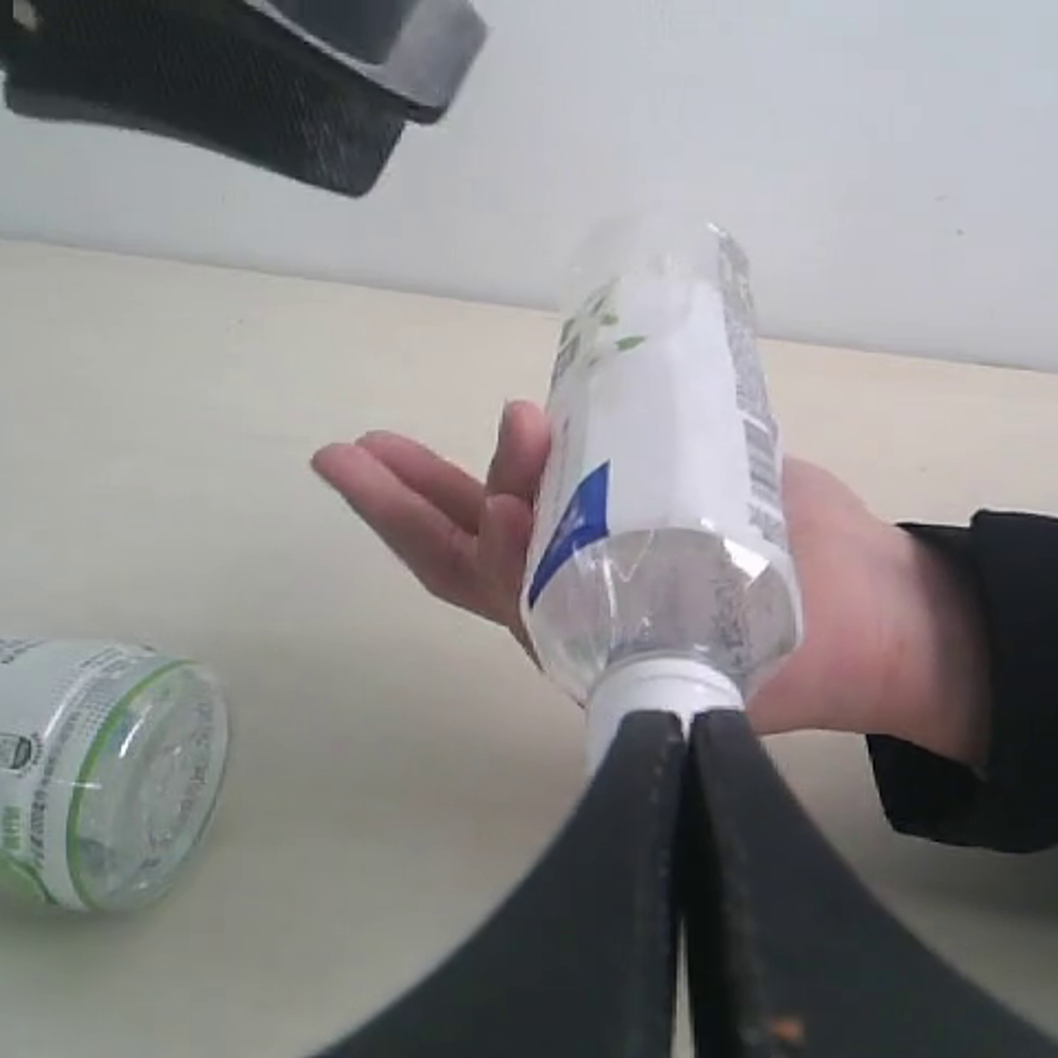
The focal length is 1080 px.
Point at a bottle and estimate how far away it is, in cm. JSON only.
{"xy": [102, 737], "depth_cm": 27.0}
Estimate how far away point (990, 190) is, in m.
0.64
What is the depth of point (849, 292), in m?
0.69
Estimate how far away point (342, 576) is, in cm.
45.3
